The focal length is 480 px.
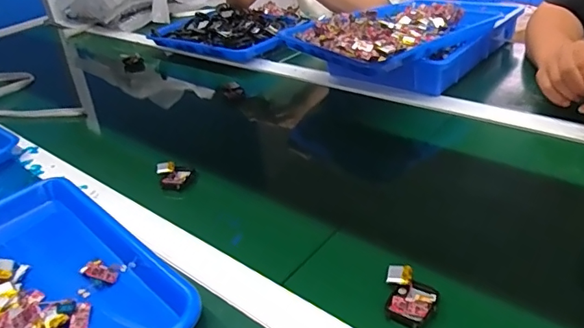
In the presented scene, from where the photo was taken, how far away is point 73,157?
1.680 m

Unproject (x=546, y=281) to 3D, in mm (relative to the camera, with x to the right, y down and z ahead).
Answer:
(426, 193, 829)

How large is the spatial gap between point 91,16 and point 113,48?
0.101 m

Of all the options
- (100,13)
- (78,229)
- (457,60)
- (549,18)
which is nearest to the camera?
(78,229)

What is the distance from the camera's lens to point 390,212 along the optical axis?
0.816 metres

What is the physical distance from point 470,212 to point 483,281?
117 mm

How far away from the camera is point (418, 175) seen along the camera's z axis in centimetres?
80.1

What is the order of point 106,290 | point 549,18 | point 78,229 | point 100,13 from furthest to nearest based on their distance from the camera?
point 100,13
point 549,18
point 78,229
point 106,290

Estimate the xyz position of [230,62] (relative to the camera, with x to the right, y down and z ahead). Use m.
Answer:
(-0.120, -0.203, 0.943)

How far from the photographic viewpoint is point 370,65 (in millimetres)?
662

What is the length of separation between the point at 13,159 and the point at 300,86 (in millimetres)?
647

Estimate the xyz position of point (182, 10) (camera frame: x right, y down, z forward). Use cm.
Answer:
(-30.0, -42.6, 130.3)

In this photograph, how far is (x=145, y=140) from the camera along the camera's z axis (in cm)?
166.3

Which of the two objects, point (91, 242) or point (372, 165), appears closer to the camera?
point (91, 242)

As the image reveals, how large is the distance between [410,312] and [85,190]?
430 millimetres

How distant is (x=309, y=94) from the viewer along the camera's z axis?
1.158 metres

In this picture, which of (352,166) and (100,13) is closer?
(352,166)

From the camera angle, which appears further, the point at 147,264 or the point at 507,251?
the point at 507,251

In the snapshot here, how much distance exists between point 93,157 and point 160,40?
32.65 inches

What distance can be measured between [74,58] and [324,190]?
921 mm

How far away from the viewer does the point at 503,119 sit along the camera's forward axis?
68.1cm

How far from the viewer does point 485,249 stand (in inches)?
32.27

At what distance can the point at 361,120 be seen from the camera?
0.822 meters
